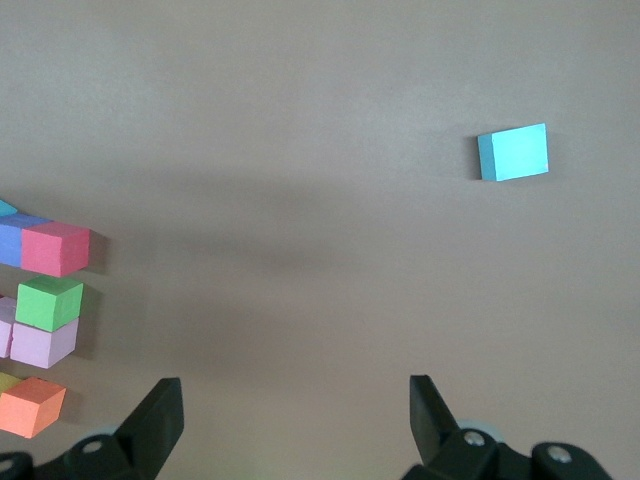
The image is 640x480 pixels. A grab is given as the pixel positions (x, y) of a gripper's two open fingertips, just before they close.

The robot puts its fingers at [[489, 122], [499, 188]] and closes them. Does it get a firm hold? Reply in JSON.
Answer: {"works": true}

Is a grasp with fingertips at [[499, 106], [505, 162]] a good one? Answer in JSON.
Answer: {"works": false, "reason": "finger_hits_object"}

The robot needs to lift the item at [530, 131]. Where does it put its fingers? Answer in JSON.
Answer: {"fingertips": [[503, 125], [514, 180]]}

